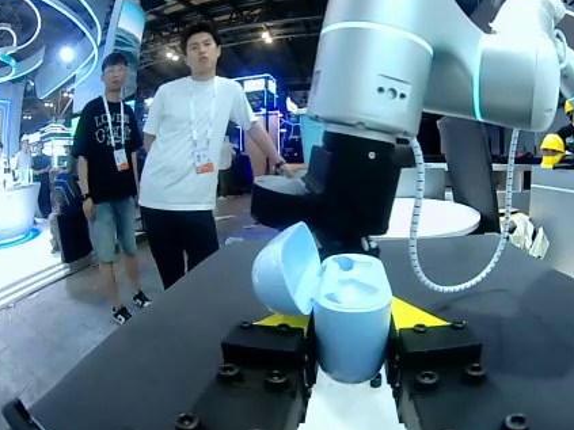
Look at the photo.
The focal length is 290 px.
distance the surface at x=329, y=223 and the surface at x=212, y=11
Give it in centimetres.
Around 714.2 cm, point to point.
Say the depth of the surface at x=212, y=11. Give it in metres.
5.290 m.
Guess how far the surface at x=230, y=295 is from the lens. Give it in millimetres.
It's roughly 427 mm from the lens.
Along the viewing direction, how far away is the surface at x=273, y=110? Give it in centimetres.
About 540.9 cm.
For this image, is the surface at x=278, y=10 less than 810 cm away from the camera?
Yep
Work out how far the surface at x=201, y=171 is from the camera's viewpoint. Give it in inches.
45.0 in, roughly.
